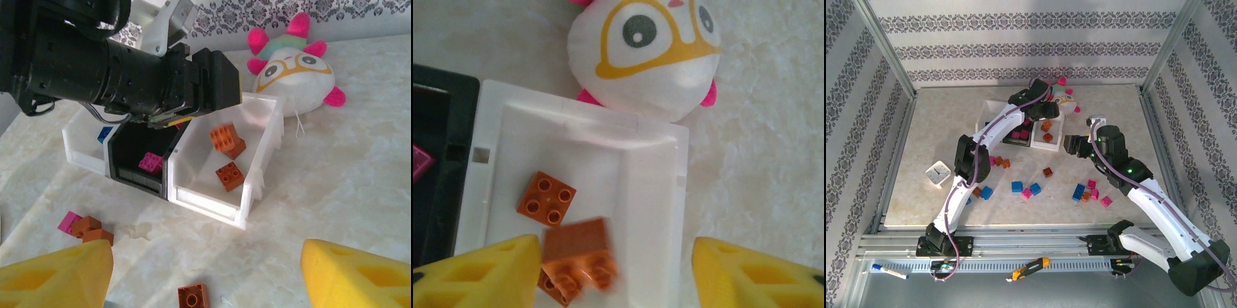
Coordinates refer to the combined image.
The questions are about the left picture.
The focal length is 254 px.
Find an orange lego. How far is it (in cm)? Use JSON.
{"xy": [193, 297], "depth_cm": 29.9}
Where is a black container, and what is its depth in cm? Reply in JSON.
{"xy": [138, 173], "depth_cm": 39.3}
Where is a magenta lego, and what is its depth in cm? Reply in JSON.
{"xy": [152, 162], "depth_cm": 42.7}
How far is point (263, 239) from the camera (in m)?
0.330
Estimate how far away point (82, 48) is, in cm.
17.3
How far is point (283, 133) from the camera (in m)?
0.373
